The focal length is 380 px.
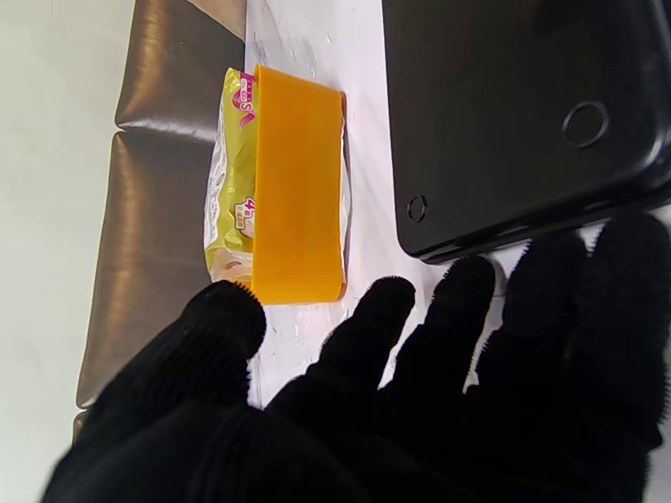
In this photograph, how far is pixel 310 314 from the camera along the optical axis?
0.31 meters

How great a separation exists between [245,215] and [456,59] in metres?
0.15

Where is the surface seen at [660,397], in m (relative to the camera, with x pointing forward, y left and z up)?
(0.074, -0.067, -0.030)

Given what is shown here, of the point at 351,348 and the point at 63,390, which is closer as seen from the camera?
the point at 351,348

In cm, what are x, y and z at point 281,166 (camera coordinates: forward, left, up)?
(25.0, 3.5, 5.5)

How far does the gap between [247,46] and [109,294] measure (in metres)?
0.46

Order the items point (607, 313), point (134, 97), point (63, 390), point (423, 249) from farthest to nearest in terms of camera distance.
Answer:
point (134, 97) → point (63, 390) → point (423, 249) → point (607, 313)

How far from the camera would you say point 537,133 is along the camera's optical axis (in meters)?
0.11

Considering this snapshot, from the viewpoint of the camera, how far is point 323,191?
0.853ft

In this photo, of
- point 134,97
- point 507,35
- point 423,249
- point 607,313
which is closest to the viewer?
point 607,313

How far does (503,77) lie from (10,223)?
0.59 meters

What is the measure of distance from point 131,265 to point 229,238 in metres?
0.37

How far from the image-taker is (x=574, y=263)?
0.325 ft

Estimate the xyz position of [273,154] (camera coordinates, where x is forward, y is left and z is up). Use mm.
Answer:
(250, 40, 63)

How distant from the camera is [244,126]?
0.846 feet

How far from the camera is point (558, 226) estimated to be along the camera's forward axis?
106 millimetres

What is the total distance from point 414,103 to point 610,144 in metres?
0.09

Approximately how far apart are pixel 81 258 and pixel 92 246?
20 mm

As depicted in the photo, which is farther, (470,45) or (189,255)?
(189,255)

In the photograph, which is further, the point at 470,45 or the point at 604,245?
the point at 470,45

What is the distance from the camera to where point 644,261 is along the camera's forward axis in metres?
0.08

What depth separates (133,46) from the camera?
0.60 meters

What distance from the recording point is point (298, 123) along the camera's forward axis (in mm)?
261
